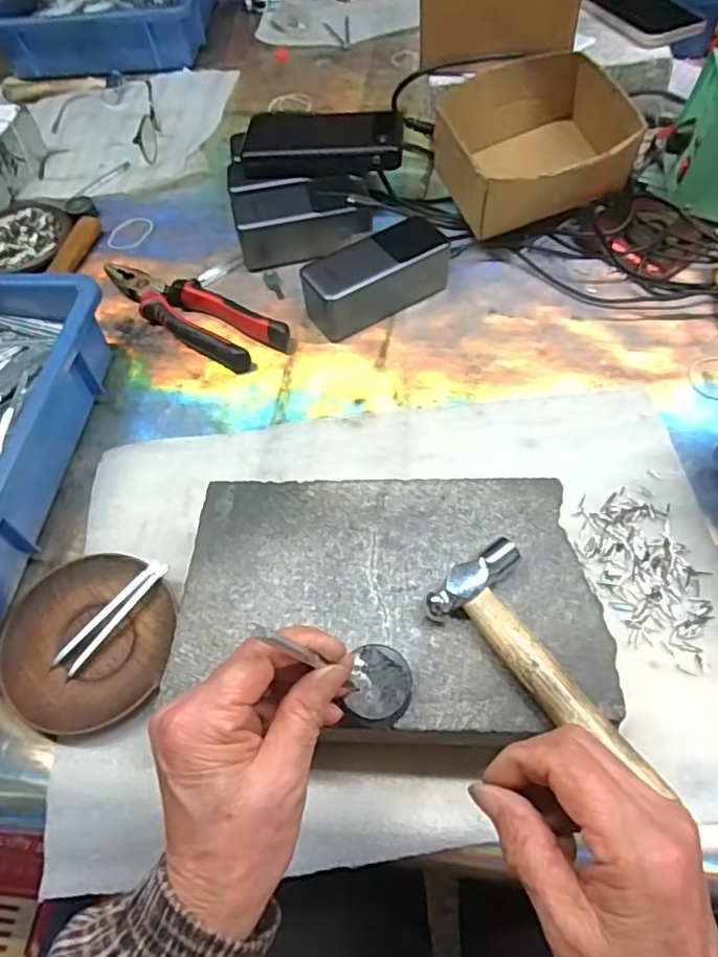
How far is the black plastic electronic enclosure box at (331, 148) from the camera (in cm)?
60.7
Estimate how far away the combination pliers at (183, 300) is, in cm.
57.1
